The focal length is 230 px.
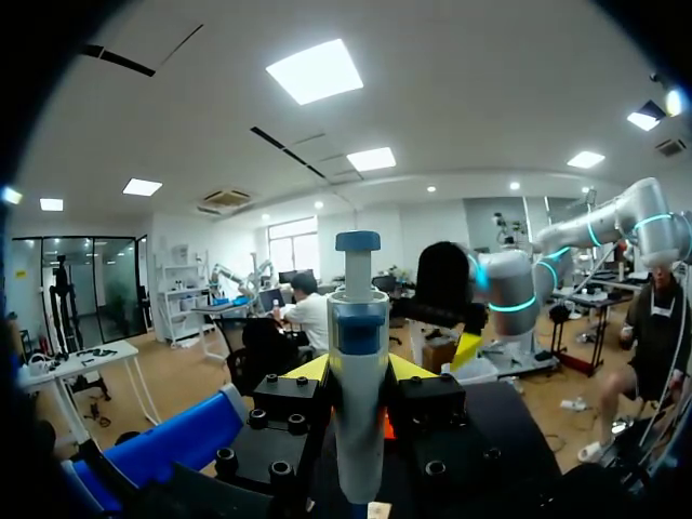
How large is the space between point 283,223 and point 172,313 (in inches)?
146.58

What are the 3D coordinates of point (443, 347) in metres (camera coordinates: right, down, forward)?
(0.876, 0.778, 2.106)

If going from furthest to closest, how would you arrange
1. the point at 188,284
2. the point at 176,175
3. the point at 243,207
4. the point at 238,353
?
1. the point at 243,207
2. the point at 188,284
3. the point at 176,175
4. the point at 238,353

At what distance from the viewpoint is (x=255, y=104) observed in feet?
4.887

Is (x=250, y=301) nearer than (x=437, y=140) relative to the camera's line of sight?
No

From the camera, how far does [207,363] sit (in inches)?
98.24

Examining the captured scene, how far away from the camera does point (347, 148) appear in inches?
103.73

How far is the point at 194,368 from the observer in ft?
7.536

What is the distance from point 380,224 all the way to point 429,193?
4.596 feet

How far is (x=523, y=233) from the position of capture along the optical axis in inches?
76.20

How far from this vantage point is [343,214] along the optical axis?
5.500 metres

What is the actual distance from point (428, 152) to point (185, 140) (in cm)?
308.8

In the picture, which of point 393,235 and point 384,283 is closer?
point 384,283

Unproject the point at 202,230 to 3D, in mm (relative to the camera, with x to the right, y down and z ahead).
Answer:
(-3515, -904, 4340)

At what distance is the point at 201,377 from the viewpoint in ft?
6.772

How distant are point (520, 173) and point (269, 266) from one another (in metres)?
4.585

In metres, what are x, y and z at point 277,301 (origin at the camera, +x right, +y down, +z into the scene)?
(-0.738, 0.286, 2.037)

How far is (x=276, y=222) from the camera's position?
573.1 centimetres

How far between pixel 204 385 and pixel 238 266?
3932mm

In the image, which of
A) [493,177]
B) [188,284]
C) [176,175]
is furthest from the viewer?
[188,284]

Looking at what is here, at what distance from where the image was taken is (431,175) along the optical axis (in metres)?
3.456

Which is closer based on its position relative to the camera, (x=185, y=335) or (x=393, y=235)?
(x=185, y=335)

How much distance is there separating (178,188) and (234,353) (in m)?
3.064
